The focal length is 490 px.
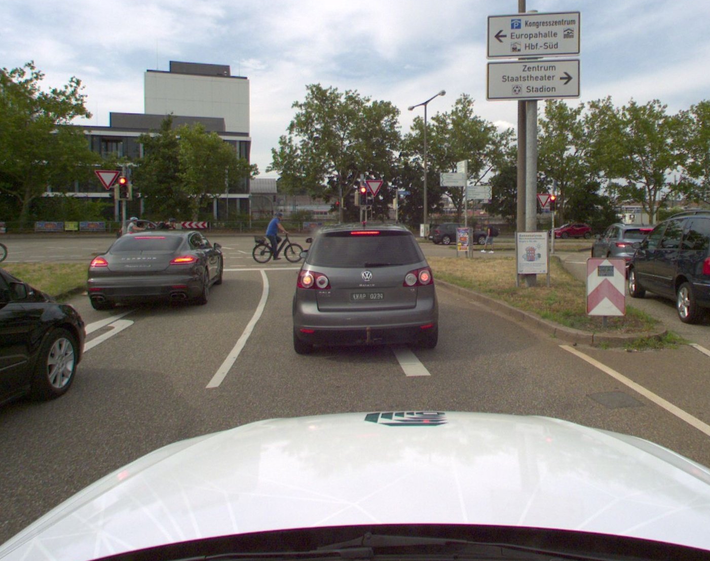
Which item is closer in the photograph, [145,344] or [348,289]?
[348,289]

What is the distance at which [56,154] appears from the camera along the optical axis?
38383 mm

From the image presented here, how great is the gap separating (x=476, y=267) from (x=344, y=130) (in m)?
32.7

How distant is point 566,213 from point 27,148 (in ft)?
160

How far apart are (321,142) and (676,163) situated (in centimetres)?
3688

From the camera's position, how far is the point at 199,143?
128ft

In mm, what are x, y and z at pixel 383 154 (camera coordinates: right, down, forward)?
(2715, -10931, 42208)

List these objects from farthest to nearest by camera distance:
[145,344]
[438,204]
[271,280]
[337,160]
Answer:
1. [438,204]
2. [337,160]
3. [271,280]
4. [145,344]

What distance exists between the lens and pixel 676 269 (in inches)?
290

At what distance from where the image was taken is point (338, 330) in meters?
5.56

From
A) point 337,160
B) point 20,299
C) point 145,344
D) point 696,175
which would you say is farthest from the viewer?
point 696,175

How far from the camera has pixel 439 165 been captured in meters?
44.8

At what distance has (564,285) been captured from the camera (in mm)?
9957

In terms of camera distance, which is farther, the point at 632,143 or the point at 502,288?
the point at 632,143

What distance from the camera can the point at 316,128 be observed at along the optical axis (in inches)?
1675

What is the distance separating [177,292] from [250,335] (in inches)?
109

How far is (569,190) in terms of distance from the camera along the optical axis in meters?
49.6

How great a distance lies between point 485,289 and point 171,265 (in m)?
5.87

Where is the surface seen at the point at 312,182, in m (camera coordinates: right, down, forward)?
(-3.52, -8.55, 42.96)

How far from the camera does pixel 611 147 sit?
4450 cm

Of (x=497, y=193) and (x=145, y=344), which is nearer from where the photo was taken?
(x=145, y=344)

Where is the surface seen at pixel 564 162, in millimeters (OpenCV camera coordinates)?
(20938, -11457, 46038)

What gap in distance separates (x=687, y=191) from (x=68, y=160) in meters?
64.1
